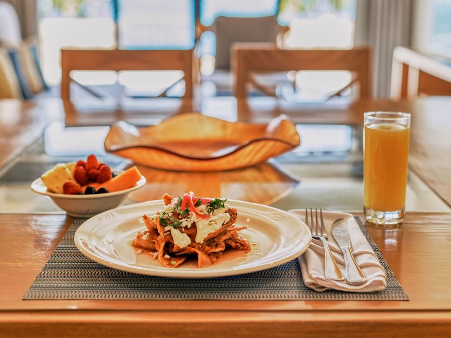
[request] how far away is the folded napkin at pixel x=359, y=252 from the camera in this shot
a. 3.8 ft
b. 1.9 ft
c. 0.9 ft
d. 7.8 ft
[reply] a.
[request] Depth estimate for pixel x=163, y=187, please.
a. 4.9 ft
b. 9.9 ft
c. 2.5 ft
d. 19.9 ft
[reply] a.
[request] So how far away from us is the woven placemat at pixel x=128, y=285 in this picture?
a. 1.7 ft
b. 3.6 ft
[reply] b.
